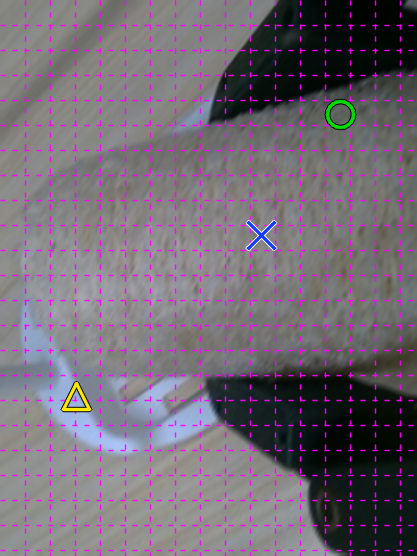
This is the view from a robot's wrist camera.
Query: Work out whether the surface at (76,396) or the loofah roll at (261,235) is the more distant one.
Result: surface at (76,396)
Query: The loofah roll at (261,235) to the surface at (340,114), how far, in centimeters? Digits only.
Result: 1.9
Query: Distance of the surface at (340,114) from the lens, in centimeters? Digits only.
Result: 6.0
